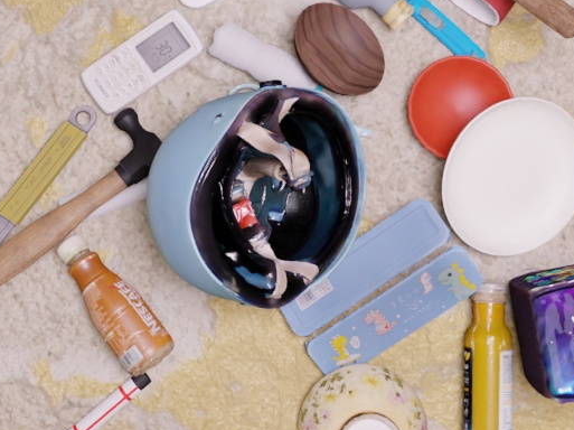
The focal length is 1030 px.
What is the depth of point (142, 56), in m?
1.16
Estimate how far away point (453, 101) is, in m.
1.16
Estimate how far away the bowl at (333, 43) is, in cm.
116.0
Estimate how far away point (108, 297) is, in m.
1.09
